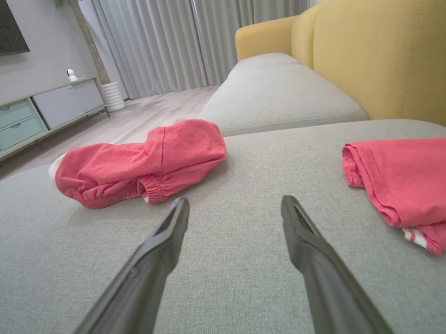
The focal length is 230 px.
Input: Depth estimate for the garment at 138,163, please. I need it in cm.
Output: 29.6 centimetres
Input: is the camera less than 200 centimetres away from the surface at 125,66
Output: no
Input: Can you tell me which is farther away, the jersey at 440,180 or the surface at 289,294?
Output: the jersey at 440,180
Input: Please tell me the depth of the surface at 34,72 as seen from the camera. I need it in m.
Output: 2.532 metres
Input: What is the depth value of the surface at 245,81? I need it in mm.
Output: 1172 millimetres
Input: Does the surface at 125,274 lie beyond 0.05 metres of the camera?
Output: yes
